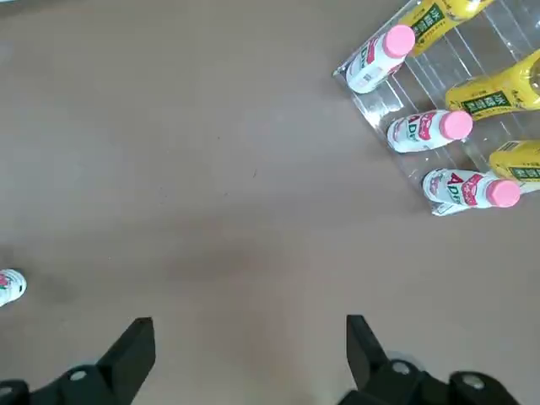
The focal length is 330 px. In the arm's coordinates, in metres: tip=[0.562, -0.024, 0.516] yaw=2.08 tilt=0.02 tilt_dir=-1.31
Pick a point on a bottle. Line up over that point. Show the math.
Bottle: pixel (381, 56)
Where the gripper would land: (272, 203)
Offset right in the picture: about 0.158 m
Offset up in the picture: about 0.224 m
Picture right, in the arm's axes = (cos(yaw), sin(yaw)) = (cos(2.08), sin(2.08)) = (-0.487, 0.873)
Picture up, in the arm's axes = (-sin(yaw), cos(yaw)) = (-0.873, -0.487)
Move = offset right * picture right + offset up * picture up = 0.158 * (-0.487, 0.873) + 0.224 * (-0.873, -0.487) = (-0.272, 0.029) m
Target = tip + move = (0.562, -0.024) + (-0.272, 0.029) = (0.290, 0.005) m
Length of the move = sqrt((-0.272)^2 + 0.029^2) = 0.274 m
Lined up already (within 0.02 m)? 0.274 >= 0.02, so no
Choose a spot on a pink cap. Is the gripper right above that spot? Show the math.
Pink cap: pixel (400, 40)
Where the gripper would land: (272, 203)
Offset right in the picture: about 0.175 m
Offset up in the picture: about 0.238 m
Picture right, in the arm's axes = (cos(yaw), sin(yaw)) = (cos(2.08), sin(2.08)) = (-0.487, 0.873)
Picture up, in the arm's axes = (-sin(yaw), cos(yaw)) = (-0.873, -0.487)
Move = offset right * picture right + offset up * picture up = 0.175 * (-0.487, 0.873) + 0.238 * (-0.873, -0.487) = (-0.293, 0.037) m
Target = tip + move = (0.562, -0.024) + (-0.293, 0.037) = (0.269, 0.013) m
Length of the move = sqrt((-0.293)^2 + 0.037^2) = 0.295 m
Lined up (within 0.02 m)? 0.295 >= 0.02, so no
